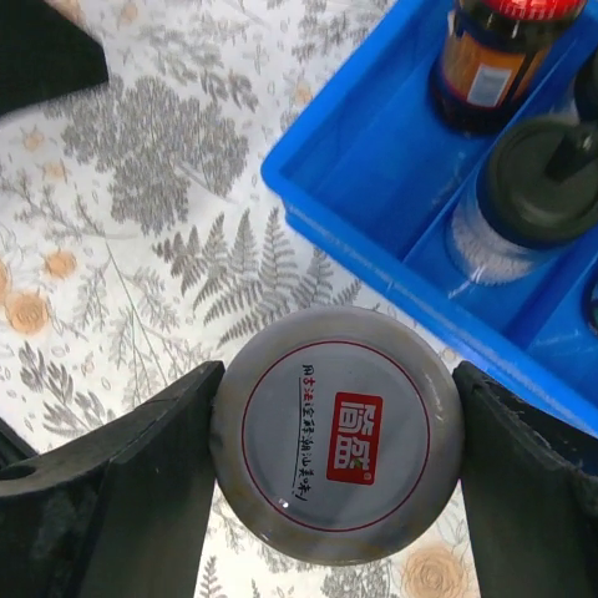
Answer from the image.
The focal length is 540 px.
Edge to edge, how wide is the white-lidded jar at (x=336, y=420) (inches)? 2.3
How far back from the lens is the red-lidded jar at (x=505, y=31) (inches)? 10.1
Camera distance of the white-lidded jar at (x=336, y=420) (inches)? 4.9
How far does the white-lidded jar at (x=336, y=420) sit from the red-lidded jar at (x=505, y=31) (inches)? 8.6
